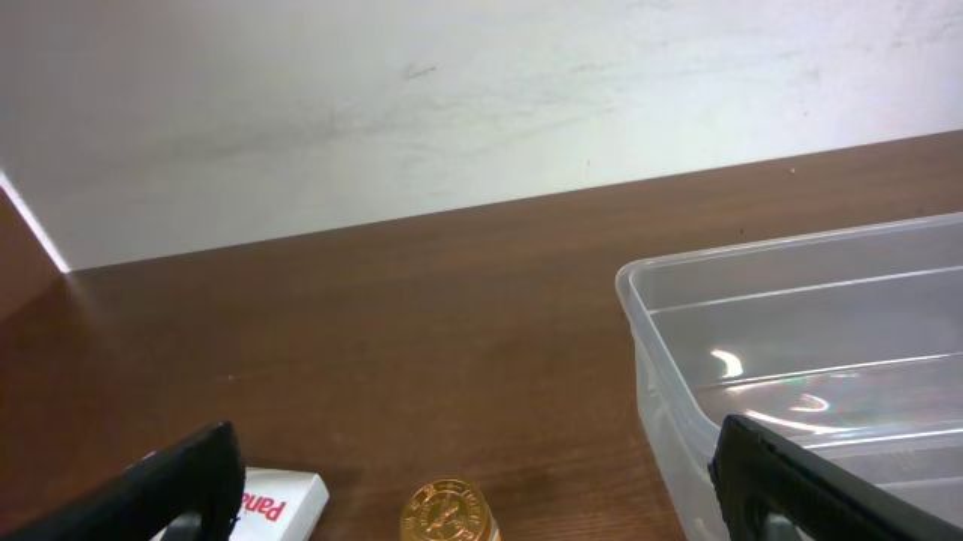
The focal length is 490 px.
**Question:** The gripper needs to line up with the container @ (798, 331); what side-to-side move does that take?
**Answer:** It comes to 7.6in right.

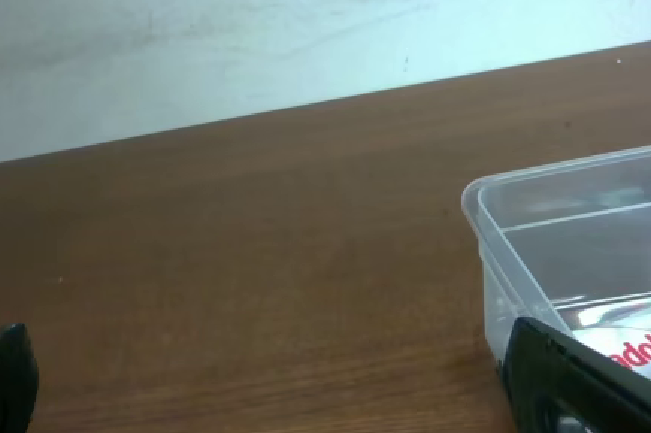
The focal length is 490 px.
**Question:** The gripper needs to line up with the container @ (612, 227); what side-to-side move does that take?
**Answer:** It comes to 8.0in right.

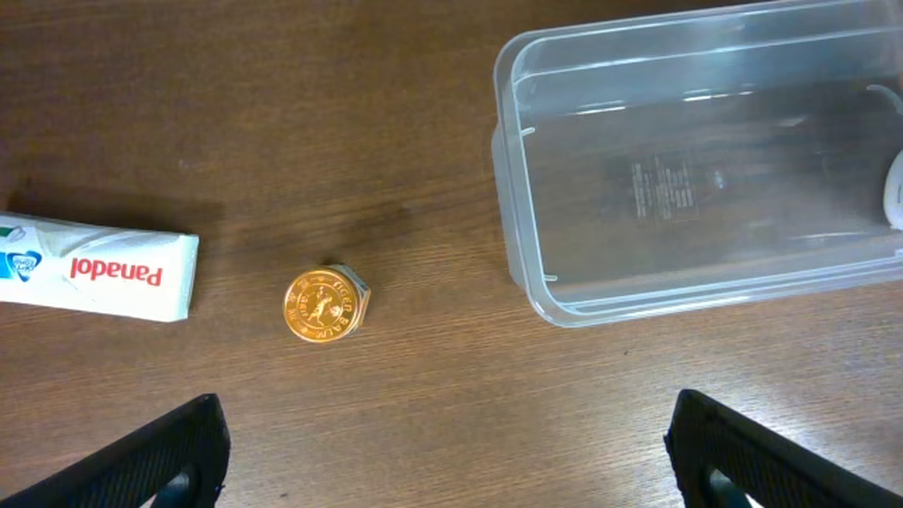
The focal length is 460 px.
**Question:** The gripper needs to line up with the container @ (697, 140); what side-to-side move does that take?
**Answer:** It comes to 6.5in right.

